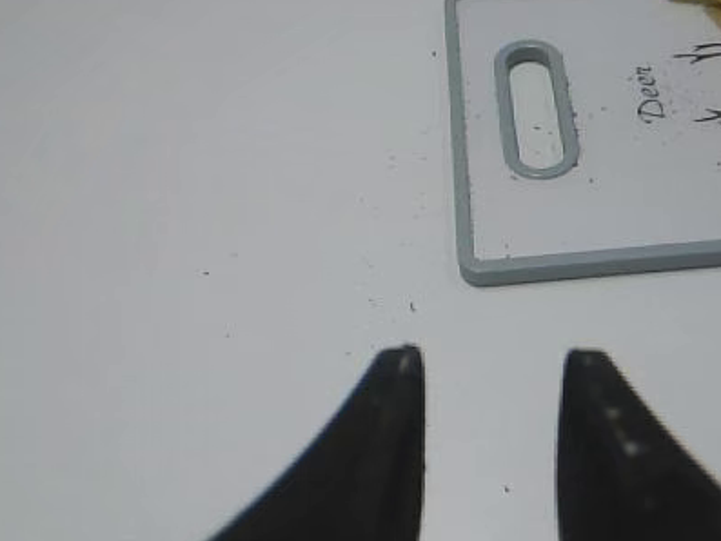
the cutting board at pixel (489, 209) less than 10 centimeters from the end effector fingertips
Write 1 for yes and 0 for no.
Answer:
0
For the slot handle at pixel (536, 108), what's the left/right correction for the gripper (centimetres)? Use a full sentence.
Answer:
Centering the tool tip on the slot handle at pixel (536, 108) calls for a sideways translation of 3.2 centimeters to the right.
How far ahead along the tool axis is the slot handle at pixel (536, 108) from the TCP (centimetres)? Use a full sentence.
Answer:
The forward distance from the fingertips along the gripper's pointing direction to the slot handle at pixel (536, 108) is 38.0 centimeters.
